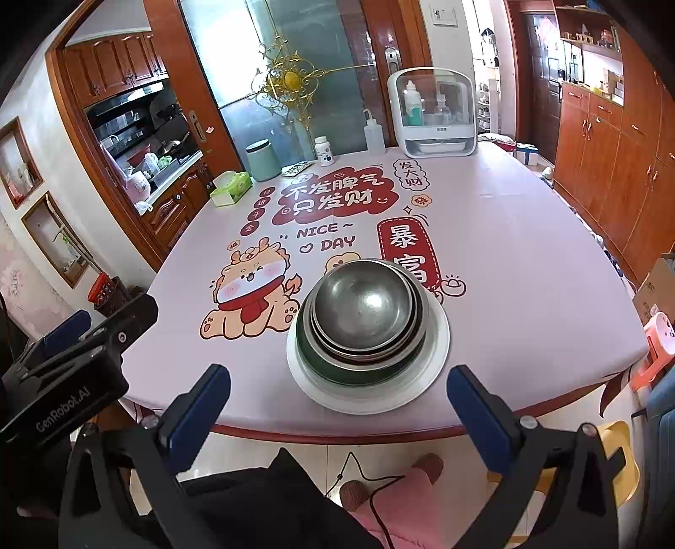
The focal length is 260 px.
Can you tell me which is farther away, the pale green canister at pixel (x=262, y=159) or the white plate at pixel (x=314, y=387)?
The pale green canister.
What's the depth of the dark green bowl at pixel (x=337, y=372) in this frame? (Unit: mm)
Approximately 288 millimeters.
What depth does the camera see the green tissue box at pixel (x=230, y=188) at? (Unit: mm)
Approximately 761 millimeters.
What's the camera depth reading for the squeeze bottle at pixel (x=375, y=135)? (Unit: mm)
Approximately 738 millimeters.
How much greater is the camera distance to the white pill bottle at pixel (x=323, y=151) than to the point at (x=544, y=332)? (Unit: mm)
Approximately 480 millimeters.
